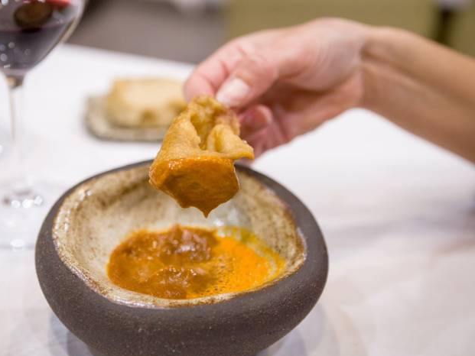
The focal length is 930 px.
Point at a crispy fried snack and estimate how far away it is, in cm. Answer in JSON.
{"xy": [200, 156], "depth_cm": 47.0}
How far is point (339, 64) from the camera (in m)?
0.683
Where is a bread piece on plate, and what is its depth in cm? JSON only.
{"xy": [144, 101], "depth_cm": 73.7}
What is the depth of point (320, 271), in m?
0.481
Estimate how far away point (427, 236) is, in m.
0.625
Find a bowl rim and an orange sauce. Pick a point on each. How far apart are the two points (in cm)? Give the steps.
Bowl rim: pixel (226, 304), depth ≈ 45.0 cm
Orange sauce: pixel (193, 262), depth ≈ 52.0 cm
Gap in the image plane ≈ 2.2 cm
Depth gap = 52.0 − 45.0 = 7.0 cm
Total distance = √(gap in the image plane² + depth gap²) = √(2.2² + 7.0²) = 7.3 cm
